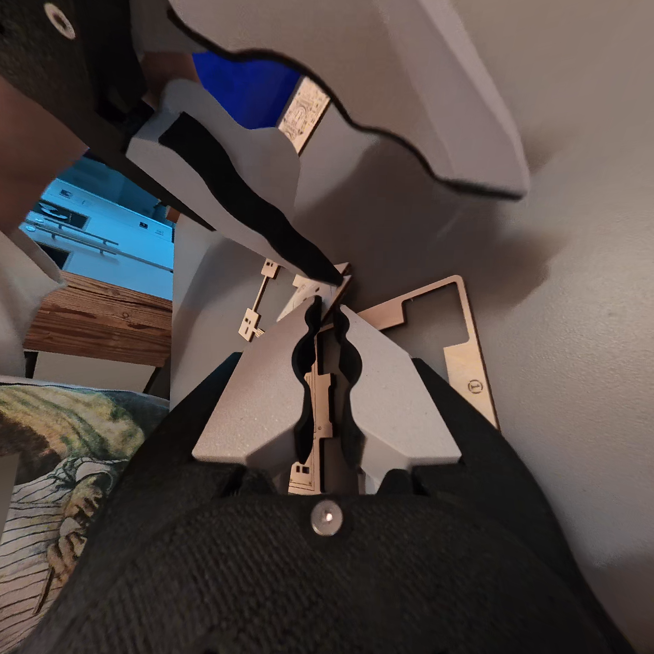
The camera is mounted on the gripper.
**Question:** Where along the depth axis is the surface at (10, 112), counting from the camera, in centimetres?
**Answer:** 15.9 cm

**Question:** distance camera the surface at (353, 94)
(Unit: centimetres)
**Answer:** 6.0 cm

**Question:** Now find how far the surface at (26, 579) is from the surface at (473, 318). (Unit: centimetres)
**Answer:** 36.9 cm

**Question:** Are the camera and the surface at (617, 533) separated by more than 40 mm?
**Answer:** yes

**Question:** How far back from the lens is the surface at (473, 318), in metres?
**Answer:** 0.107 m

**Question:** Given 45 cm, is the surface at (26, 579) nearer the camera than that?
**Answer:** yes

